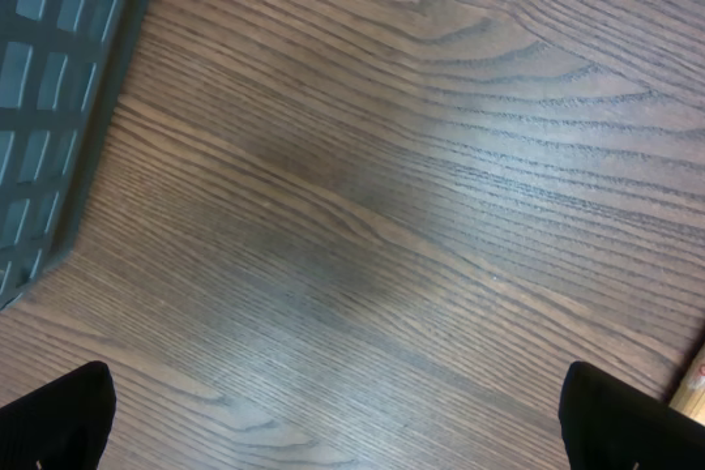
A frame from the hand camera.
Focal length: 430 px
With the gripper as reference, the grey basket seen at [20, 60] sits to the left.
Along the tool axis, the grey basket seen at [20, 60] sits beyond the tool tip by 11 cm.
